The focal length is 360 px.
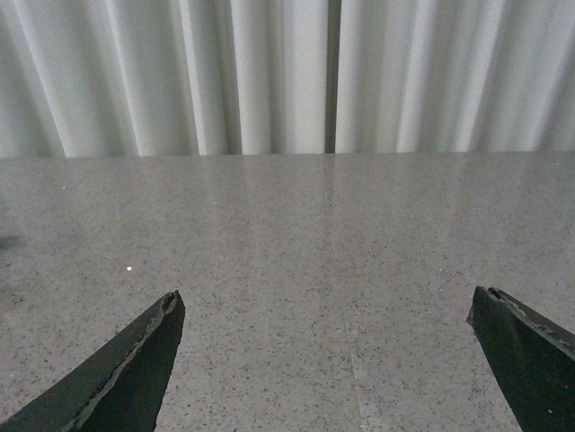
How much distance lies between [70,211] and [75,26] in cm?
33.7

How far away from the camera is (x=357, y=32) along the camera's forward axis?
588mm

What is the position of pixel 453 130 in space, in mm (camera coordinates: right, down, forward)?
(322, -173, 691)

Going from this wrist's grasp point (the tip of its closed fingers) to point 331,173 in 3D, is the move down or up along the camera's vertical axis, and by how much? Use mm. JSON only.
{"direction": "up", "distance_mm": 101}

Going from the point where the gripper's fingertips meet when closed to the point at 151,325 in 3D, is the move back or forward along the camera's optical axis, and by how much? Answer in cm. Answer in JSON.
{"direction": "back", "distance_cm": 1.9}

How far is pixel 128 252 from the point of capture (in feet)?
1.319

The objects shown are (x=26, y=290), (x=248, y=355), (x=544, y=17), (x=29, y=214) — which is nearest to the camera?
(x=248, y=355)

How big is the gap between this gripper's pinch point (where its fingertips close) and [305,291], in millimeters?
249

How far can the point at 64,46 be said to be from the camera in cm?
59.9

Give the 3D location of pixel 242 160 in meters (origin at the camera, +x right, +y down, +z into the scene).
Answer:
(-0.083, -0.108, 0.651)

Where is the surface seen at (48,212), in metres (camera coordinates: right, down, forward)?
(-0.331, -0.010, 0.489)

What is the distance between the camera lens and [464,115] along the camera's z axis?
0.668 metres

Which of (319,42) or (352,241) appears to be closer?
(352,241)

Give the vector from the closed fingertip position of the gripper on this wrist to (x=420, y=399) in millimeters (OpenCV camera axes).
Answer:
(84, 102, 147)

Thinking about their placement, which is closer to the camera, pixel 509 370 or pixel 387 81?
pixel 509 370

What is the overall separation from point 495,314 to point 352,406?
18.6 cm

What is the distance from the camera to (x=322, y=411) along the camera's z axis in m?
0.240

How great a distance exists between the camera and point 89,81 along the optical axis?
2.109 feet

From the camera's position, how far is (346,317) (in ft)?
1.033

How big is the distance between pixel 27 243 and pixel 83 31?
397 millimetres

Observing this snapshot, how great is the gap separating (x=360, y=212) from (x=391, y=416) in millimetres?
279

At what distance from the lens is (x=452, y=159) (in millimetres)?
650

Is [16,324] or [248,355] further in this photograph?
[16,324]

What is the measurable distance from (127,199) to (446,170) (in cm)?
51.3

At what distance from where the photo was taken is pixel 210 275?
0.366 m

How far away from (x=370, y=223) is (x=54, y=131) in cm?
63.4

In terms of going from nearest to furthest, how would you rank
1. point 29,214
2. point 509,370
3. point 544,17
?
1. point 509,370
2. point 29,214
3. point 544,17
